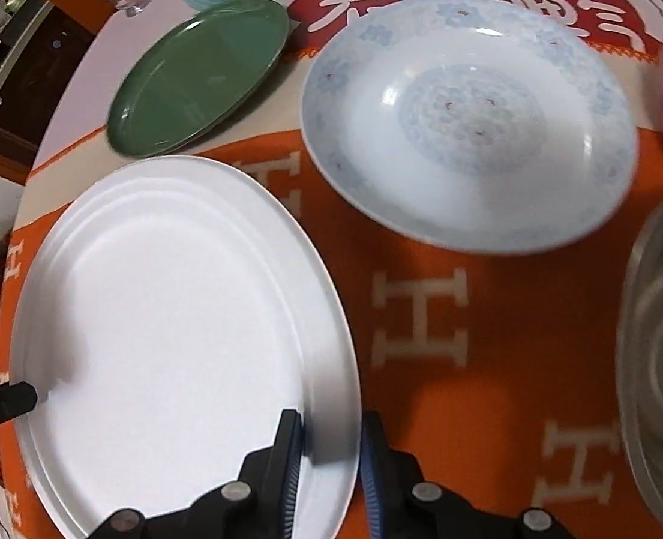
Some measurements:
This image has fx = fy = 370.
[request] Tell me the distance between the camera and point 543,193. Report lengths in metres.
[reply] 0.158 m
[request] Is point 266,41 at a shallower depth than point 246,479?
[reply] No
[request] Say the depth of point 302,164. Report lengths in metres.
[reply] 0.210 m
[request] Find the distance between point 302,164 and point 362,140. Report lengths in metres.
[reply] 0.040 m
